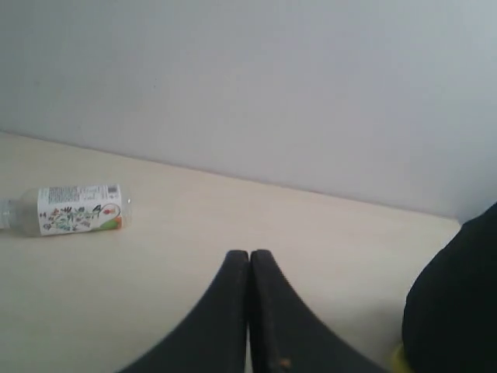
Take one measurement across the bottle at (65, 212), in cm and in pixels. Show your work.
Physical span ≈ 6.7 cm
Opposite edges: (64, 186), (66, 233)
Span in pixels = √((66 - 64)² + (233 - 186)²) = 47 px
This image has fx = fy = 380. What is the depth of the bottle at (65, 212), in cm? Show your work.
Depth = focal length × physical span / span in pixels = 380 × 6.7 / 47 = 54.2 cm
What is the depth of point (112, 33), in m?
0.681
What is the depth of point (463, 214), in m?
0.762
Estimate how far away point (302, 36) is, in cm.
63.6
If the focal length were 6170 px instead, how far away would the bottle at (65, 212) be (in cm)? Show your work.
Depth = focal length × physical span / span in pixels = 6170 × 6.7 / 47 = 879.6 cm
